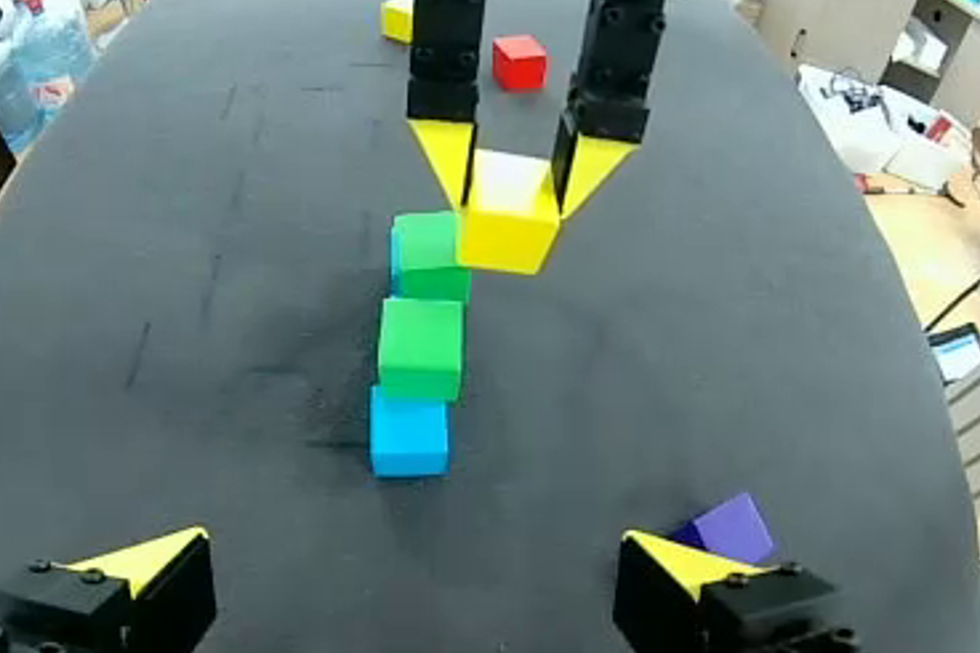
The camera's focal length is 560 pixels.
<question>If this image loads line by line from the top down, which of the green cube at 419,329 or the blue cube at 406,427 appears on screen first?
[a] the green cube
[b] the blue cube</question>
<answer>a</answer>
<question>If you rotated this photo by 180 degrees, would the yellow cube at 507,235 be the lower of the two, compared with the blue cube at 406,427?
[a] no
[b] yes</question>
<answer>b</answer>
